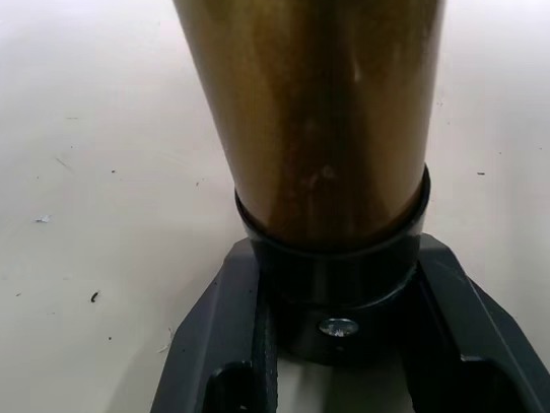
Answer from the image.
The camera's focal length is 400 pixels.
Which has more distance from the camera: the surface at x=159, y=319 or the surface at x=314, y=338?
The surface at x=159, y=319.
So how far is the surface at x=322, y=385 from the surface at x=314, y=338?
1.6 centimetres.
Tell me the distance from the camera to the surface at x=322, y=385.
8.3 centimetres.
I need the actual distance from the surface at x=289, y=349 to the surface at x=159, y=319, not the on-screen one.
3.2 centimetres.
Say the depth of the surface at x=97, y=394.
8.6 centimetres.
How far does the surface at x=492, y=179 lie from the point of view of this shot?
11.8 centimetres.
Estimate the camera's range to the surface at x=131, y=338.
9.3 centimetres.
